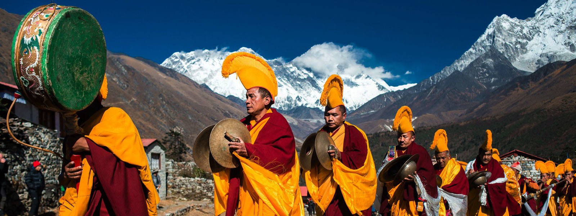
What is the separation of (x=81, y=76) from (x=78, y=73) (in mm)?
55

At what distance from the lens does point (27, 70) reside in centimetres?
308

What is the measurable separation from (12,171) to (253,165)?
1085cm

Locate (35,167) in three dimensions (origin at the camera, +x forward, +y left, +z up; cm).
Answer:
(1183, 626, -148)

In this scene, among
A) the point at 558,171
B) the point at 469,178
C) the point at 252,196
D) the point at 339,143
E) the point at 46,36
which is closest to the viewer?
the point at 46,36

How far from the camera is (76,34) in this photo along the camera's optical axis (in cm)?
352

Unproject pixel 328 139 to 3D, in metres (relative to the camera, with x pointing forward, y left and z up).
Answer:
(6.20, -0.53, -0.41)

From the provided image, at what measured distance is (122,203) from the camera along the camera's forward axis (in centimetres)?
385

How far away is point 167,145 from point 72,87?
182ft

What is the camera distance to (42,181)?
12.7m

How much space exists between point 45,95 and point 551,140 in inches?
3354

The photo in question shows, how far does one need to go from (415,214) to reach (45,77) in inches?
225

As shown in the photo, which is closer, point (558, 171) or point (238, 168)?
point (238, 168)

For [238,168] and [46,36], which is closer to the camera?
[46,36]

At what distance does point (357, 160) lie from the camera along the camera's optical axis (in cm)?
624

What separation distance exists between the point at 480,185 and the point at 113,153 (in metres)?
7.36

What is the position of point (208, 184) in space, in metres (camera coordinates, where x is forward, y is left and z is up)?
(26.17, 4.33, -4.22)

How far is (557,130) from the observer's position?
79.1m

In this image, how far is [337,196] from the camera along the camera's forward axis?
6410 mm

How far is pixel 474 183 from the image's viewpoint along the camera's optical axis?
904 centimetres

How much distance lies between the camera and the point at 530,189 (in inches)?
467

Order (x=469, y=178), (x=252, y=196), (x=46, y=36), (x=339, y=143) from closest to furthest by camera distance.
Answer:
(x=46, y=36) → (x=252, y=196) → (x=339, y=143) → (x=469, y=178)
